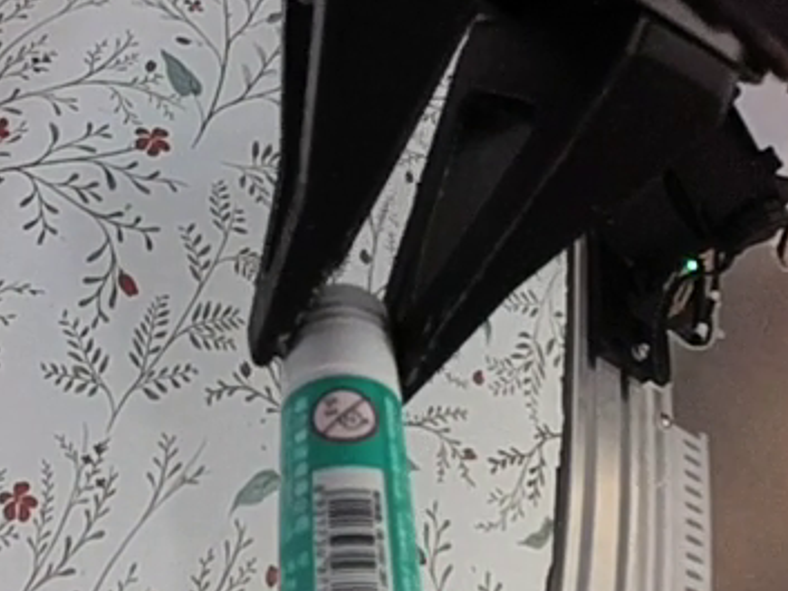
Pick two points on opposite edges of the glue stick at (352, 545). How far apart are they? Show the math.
True size ~ 1.8 cm
Edges: (283, 548), (417, 544)
Apparent size = sqrt((417 - 283)**2 + (548 - 544)**2) = 134 px
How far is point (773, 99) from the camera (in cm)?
35.0
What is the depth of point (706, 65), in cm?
9.6
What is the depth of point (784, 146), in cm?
35.0
